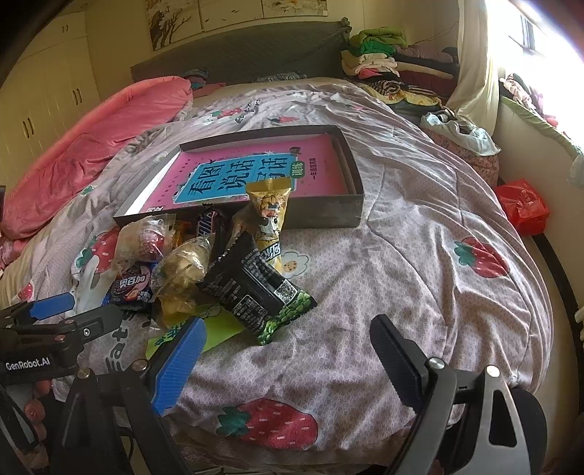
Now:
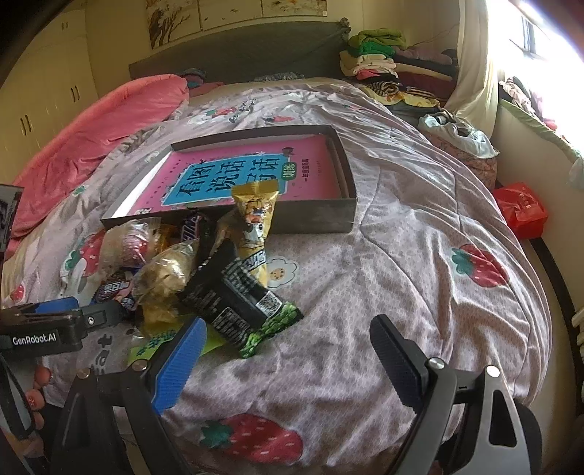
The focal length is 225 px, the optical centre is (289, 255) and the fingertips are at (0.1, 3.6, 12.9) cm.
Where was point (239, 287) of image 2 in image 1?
[258, 275]
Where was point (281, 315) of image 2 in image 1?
[297, 303]
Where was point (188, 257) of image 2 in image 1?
[206, 250]
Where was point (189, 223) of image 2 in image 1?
[204, 219]
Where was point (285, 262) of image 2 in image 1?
[298, 255]
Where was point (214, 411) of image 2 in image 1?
[233, 396]
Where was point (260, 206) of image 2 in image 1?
[274, 202]
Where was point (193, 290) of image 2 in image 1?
[213, 279]
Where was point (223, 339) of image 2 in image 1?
[242, 326]
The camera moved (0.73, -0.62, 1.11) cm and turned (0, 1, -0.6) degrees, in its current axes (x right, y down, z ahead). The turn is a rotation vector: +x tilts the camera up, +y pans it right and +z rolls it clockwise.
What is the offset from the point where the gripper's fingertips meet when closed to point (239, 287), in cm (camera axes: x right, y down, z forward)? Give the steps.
Match in image 1: (258, 275)
Lens distortion: small
Without the rotation = (258, 275) rotated by (0, -1, 0.6) degrees = (254, 275)
Parallax in x = 254 − 239 = 15 px
Pixels from centre = 254 − 289 = -35 px
Depth = (focal length × move right − pixels from centre × move ahead) / parallax = (225 × 0.73 − (-35) × 1.11) / 15 = (164.25 − (-38.85)) / 15 = 203.1 / 15 = 13.5 cm
Right of the camera = (x − centre x) × depth / focal length = (239 − 289) × 13.5 / 225 = -3.0 cm
Down from the camera = (y − centre y) × depth / focal length = (287 − 255) × 13.5 / 225 = 1.9 cm
Offset = (right, down, depth) − fingertips = (-3.0, 1.9, 13.5) − (0.1, 3.6, 12.9) = (-3.1, -1.7, 0.6) cm
Would the fingertips close on that exact spot? maybe
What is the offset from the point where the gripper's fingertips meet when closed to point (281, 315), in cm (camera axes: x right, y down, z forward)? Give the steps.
Match in image 1: (297, 303)
Lens distortion: too large to triangulate
Depth ≈ 14.6 cm
Right of the camera = (x − centre x) × depth / focal length = (281 − 289) × 14.6 / 225 = -0.5 cm
Down from the camera = (y − centre y) × depth / focal length = (315 − 255) × 14.6 / 225 = 3.9 cm
Offset = (right, down, depth) − fingertips = (-0.5, 3.9, 14.6) − (0.1, 3.6, 12.9) = (-0.6, 0.3, 1.7) cm
Would the fingertips close on that exact spot? no
